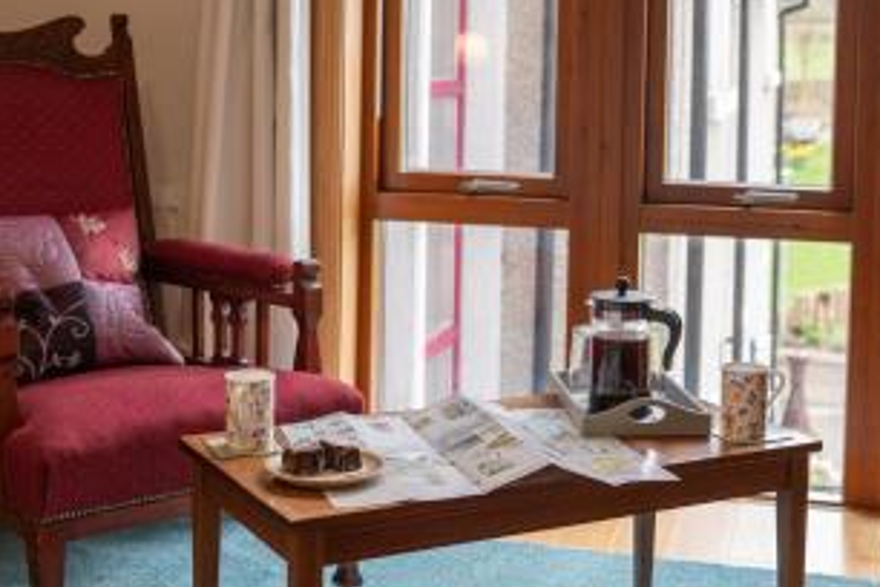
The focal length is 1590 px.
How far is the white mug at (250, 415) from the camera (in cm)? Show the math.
Edge pixels: (250, 367), (250, 452)
Actual size ≈ 12.7 cm
Apparent size = 452 − 367 = 85 px
Distance = focal length × actual size ÷ apparent size = 1590 × 12.7 ÷ 85 = 237.6 cm
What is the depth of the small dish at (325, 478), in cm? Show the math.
Edge pixels: (266, 474), (381, 469)
Actual size ≈ 16.1 cm
Apparent size = √((381 − 266)² + (474 − 469)²) = 115 px
Distance = focal length × actual size ÷ apparent size = 1590 × 16.1 ÷ 115 = 222.6 cm
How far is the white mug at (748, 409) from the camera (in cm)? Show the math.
Edge pixels: (750, 362), (750, 445)
Actual size ≈ 12.8 cm
Apparent size = 445 − 362 = 83 px
Distance = focal length × actual size ÷ apparent size = 1590 × 12.8 ÷ 83 = 245.2 cm
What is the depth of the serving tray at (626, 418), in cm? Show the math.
Edge pixels: (558, 404), (710, 407)
Actual size ≈ 23.8 cm
Apparent size = √((710 − 558)² + (407 − 404)²) = 152 px
Distance = focal length × actual size ÷ apparent size = 1590 × 23.8 ÷ 152 = 249.0 cm
